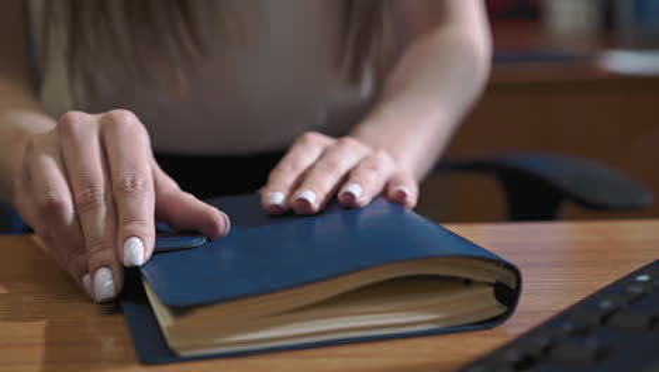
What's the camera depth reading for the blue notebook at <310, 282>, in centimeters? Reply in plain English. -> In this image, the depth of the blue notebook at <310, 282> is roughly 51.8 cm.
